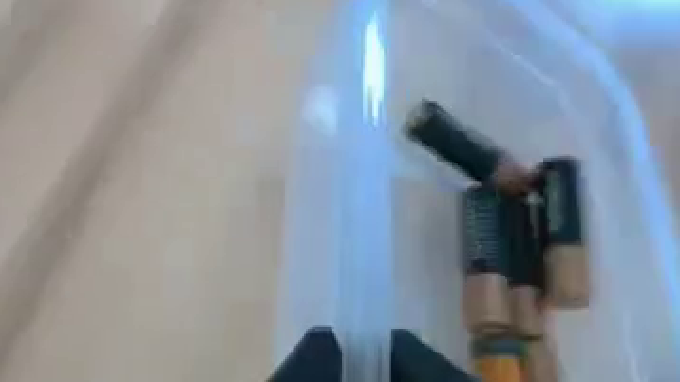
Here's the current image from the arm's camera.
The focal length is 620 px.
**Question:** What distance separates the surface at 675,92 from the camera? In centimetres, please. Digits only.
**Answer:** 32.9

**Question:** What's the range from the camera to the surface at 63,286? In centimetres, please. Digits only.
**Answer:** 17.4

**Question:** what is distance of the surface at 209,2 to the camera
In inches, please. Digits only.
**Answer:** 9.4

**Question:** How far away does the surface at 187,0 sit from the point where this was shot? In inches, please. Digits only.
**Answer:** 9.3

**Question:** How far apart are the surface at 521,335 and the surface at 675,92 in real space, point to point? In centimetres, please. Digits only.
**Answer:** 22.7

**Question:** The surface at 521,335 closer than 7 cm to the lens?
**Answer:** No.

